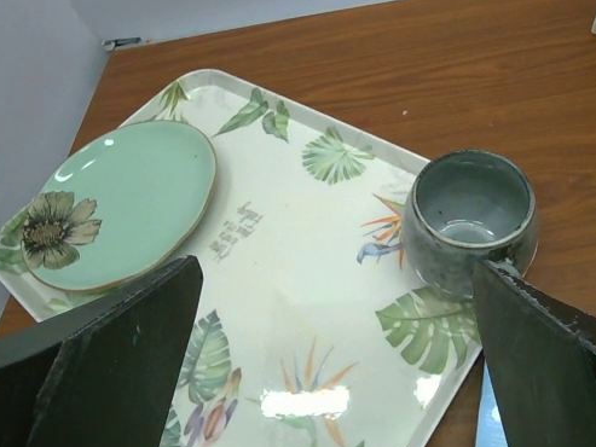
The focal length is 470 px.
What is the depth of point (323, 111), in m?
0.51
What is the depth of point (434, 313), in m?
0.36
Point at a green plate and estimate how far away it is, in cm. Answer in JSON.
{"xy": [128, 197], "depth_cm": 46.6}
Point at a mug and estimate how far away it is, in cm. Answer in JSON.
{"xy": [469, 209], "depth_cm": 37.8}
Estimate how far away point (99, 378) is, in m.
0.09
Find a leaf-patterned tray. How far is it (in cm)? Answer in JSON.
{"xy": [327, 364], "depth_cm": 34.8}
